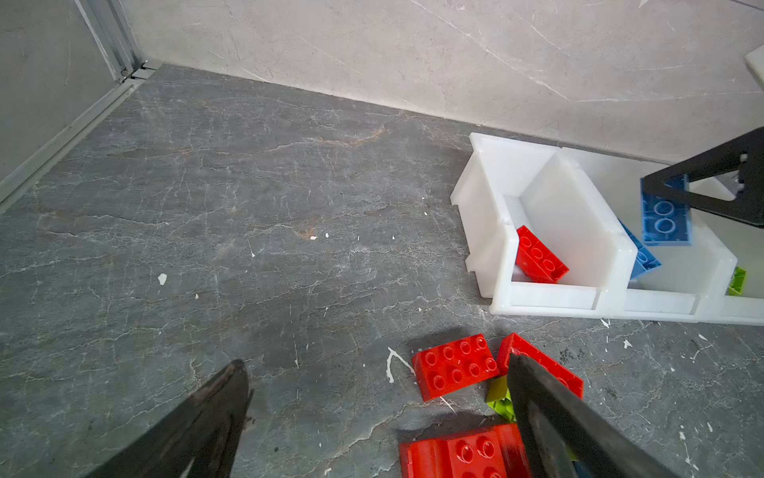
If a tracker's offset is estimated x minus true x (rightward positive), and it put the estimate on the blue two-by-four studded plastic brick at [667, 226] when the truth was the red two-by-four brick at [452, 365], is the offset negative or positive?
positive
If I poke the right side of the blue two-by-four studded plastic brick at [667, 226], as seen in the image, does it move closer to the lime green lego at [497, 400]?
yes
